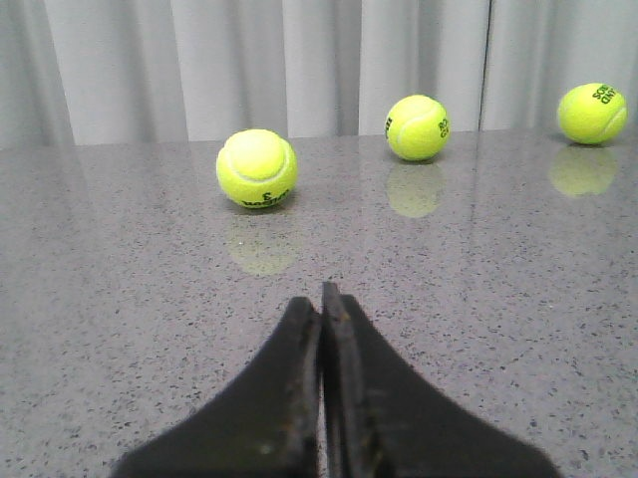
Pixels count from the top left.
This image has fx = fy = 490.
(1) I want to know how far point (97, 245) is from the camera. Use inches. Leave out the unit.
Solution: 14.8
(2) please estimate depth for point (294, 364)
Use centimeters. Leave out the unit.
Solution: 8.4
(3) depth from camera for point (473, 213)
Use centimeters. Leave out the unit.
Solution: 38.9
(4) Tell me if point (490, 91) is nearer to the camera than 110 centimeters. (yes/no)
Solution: Yes
